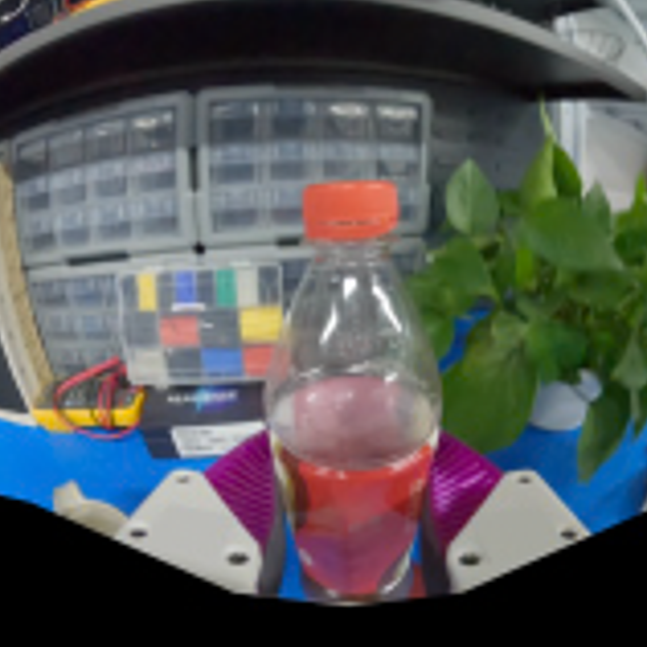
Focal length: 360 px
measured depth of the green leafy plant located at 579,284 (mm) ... 255
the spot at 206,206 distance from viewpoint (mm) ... 372
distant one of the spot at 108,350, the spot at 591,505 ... spot at 108,350
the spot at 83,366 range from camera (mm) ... 434
